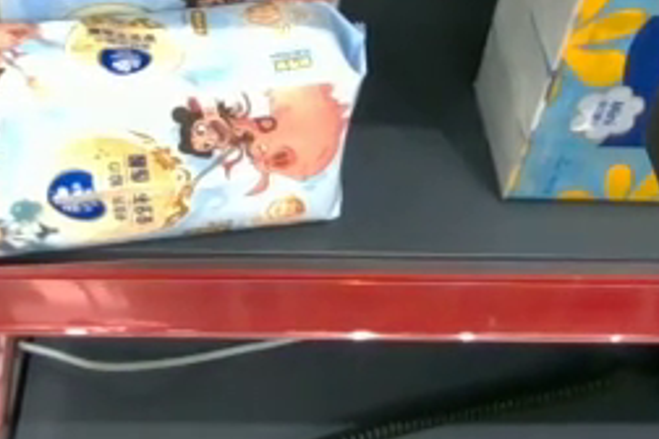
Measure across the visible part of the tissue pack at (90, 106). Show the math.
True span ≈ 11.4 cm
Opposite edges: (85, 20), (100, 244)
Apparent span = sqrt((100 - 85)^2 + (244 - 20)^2) = 225 px
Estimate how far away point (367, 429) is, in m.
0.813
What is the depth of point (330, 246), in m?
0.465
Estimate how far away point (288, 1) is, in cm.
44.6
